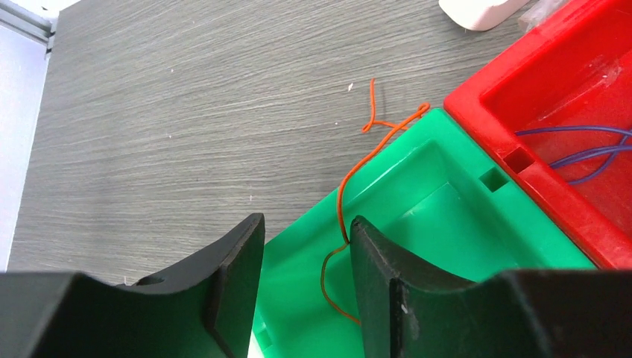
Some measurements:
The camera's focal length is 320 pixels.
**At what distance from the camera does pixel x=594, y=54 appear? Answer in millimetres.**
About 140 millimetres from the camera.

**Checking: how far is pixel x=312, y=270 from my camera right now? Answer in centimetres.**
I'd estimate 17.1 centimetres.

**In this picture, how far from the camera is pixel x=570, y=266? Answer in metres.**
Somewhere near 0.098 metres.

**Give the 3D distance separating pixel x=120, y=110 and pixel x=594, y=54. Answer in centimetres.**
Around 40.6 centimetres.

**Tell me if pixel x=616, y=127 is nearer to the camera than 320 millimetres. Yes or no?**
Yes.

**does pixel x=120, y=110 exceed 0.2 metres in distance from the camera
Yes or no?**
Yes.

